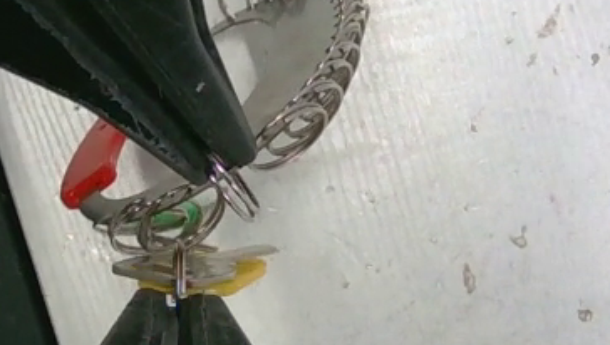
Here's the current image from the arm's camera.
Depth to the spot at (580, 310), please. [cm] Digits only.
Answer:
28.6
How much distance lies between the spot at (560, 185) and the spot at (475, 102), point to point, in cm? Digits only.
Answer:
4.4
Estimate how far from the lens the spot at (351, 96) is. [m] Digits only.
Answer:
0.279
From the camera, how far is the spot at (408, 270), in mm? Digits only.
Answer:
280
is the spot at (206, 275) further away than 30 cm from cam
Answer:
no
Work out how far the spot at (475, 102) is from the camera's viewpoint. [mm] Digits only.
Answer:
283
